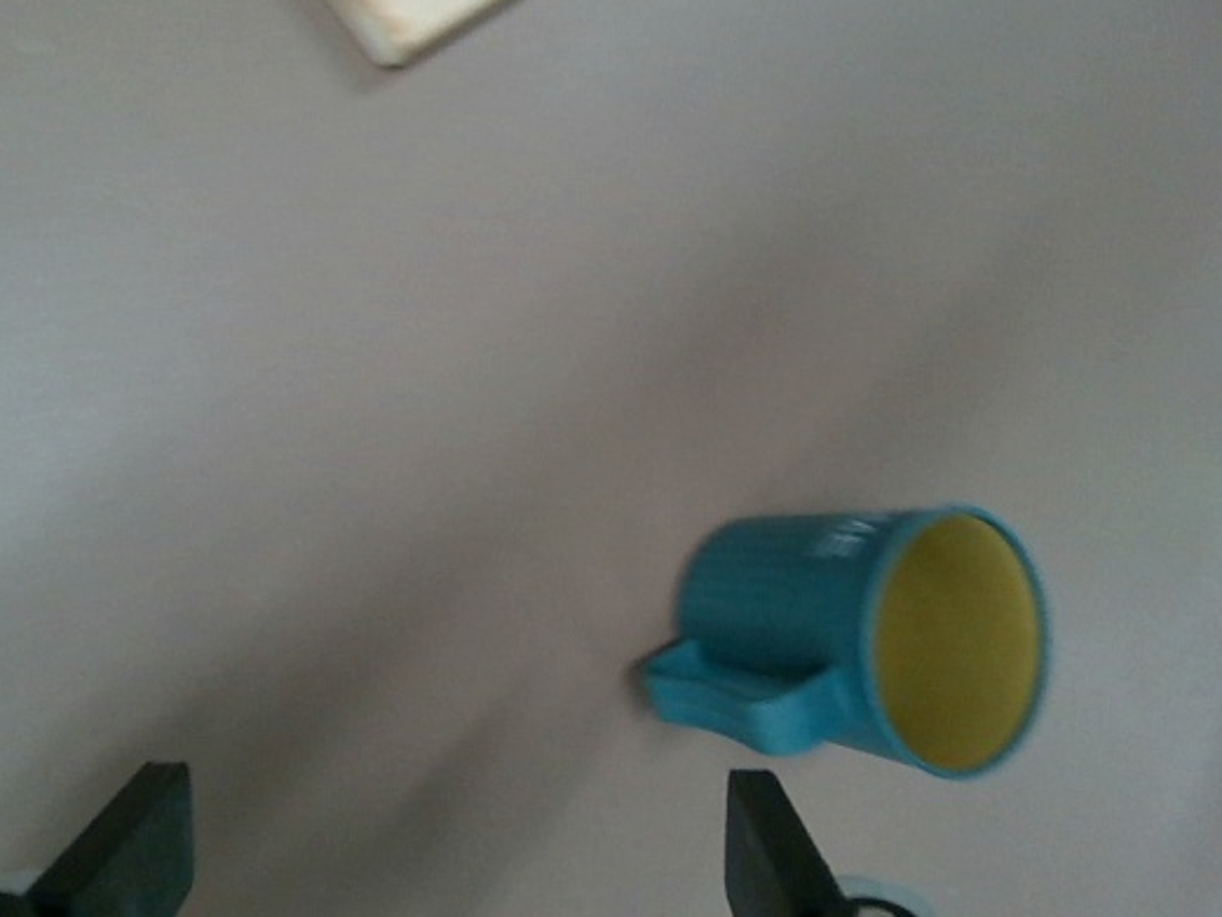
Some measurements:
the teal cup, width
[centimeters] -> about 7.2 centimeters
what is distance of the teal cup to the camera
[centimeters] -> about 28.8 centimeters
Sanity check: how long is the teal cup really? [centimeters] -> about 12.1 centimeters
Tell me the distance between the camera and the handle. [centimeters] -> about 26.5 centimeters
